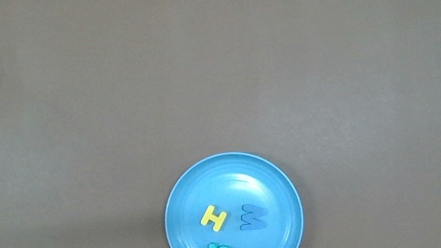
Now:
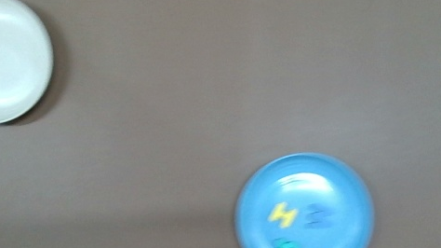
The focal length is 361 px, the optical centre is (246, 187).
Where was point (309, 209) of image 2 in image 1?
[240, 210]
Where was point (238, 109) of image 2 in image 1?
[160, 110]
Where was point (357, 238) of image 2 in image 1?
[292, 237]
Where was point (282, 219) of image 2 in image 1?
[213, 222]
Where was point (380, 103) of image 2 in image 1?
[307, 94]
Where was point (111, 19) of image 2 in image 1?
[20, 23]
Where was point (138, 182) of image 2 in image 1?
[62, 193]
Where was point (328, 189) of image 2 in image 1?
[259, 188]
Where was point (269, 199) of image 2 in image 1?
[198, 202]
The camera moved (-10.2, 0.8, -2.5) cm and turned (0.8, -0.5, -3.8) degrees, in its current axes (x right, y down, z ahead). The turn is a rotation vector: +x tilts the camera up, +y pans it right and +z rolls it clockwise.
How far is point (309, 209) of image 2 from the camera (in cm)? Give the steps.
In image 1: (240, 210)
Lens distortion: small
Corrected for the turn = (240, 210) rotated by (-0.8, 0.5, 3.8) degrees = (241, 215)
Parallax in x = 241 - 309 = -68 px
Pixels from centre = 241 - 246 = -5 px
Depth = (focal length * move right - pixels from centre * move ahead) / parallax = (361 * (-10.2) - (-5) * (-2.5)) / (-68) = (-3682.2 - 12.5) / (-68) = -3694.7 / (-68) = 54.3 cm
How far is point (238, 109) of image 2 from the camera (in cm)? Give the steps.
In image 1: (160, 110)
Lens distortion: small
Corrected for the turn = (160, 110) rotated by (-0.8, 0.5, 3.8) degrees = (169, 110)
Parallax in x = 169 - 238 = -69 px
Pixels from centre = 169 - 246 = -77 px
Depth = (focal length * move right - pixels from centre * move ahead) / parallax = (361 * (-10.2) - (-77) * (-2.5)) / (-69) = (-3682.2 - 192.5) / (-69) = -3874.7 / (-69) = 56.2 cm
